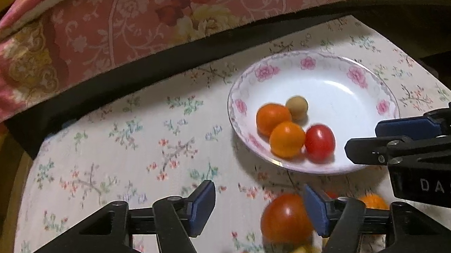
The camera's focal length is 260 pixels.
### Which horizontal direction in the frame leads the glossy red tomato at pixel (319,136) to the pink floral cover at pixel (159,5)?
left

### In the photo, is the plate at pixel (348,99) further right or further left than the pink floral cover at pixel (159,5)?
right

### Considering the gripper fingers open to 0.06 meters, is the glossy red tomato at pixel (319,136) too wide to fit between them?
No

